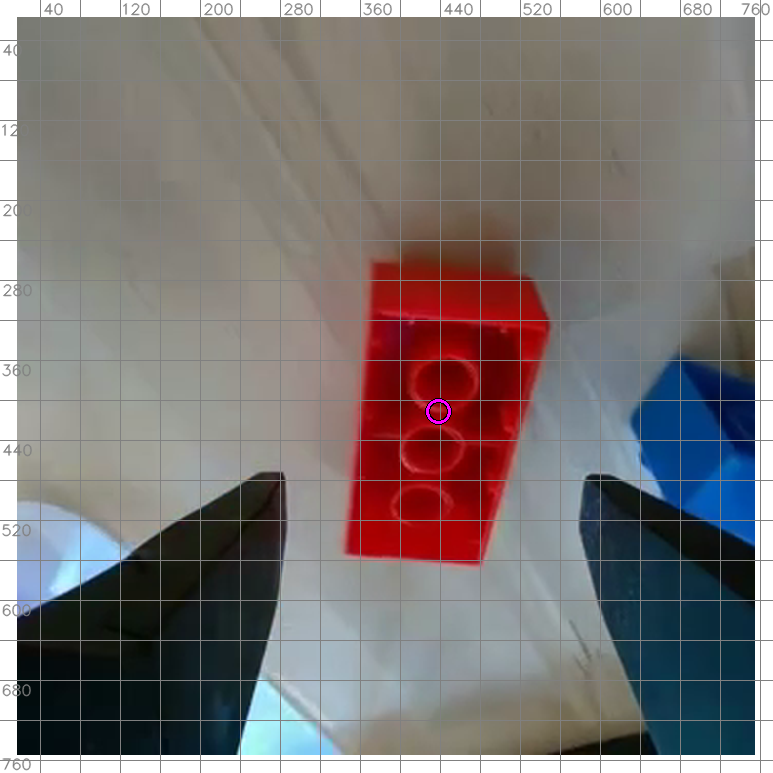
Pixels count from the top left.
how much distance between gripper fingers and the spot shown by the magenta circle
roughly 23mm
